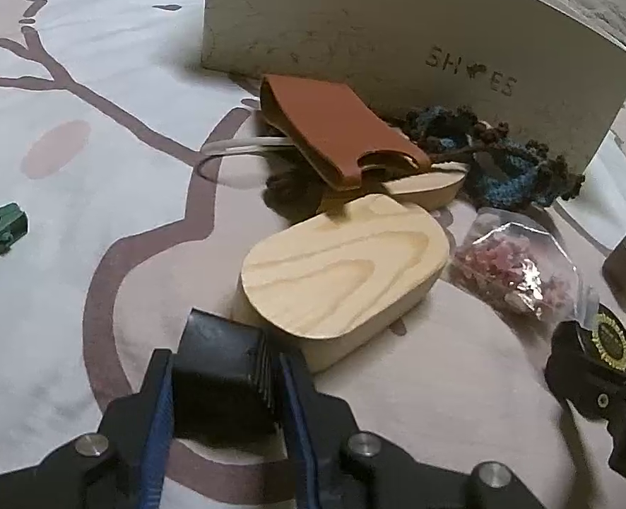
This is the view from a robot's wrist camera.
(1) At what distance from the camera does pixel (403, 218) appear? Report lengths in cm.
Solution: 16.6 cm.
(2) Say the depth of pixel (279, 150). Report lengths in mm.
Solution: 206 mm.
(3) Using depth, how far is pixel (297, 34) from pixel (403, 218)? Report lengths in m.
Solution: 0.155 m.
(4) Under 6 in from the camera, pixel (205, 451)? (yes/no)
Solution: Yes.
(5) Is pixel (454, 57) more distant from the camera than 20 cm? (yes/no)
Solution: Yes.
